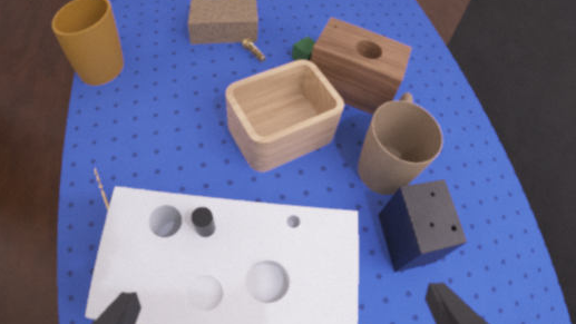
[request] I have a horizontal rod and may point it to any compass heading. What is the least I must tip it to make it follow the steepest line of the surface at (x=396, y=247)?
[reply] approx. 90 deg
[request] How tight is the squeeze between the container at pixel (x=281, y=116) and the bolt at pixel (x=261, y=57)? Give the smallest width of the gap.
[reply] approx. 2.4 inches
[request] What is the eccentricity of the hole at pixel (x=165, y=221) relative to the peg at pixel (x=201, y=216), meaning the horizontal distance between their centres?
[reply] approx. 1.4 inches
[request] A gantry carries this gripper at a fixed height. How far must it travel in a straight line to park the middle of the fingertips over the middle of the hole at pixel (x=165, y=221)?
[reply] approx. 4.8 inches
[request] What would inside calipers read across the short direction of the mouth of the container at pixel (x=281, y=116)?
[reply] approx. 2.7 inches
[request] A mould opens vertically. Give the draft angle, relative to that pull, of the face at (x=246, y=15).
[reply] approx. 89 deg
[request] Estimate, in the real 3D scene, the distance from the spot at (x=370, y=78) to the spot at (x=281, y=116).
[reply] approx. 4.3 inches
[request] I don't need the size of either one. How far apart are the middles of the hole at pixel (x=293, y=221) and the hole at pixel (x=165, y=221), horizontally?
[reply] approx. 4.2 inches
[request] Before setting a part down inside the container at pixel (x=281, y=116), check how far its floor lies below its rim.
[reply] approx. 2.0 inches
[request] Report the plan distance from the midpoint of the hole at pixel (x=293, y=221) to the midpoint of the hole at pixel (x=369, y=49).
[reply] approx. 8.6 inches
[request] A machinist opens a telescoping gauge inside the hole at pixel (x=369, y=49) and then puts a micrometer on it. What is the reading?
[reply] approx. 1.2 inches
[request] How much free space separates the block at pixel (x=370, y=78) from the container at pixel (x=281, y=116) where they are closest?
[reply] approx. 0.4 inches
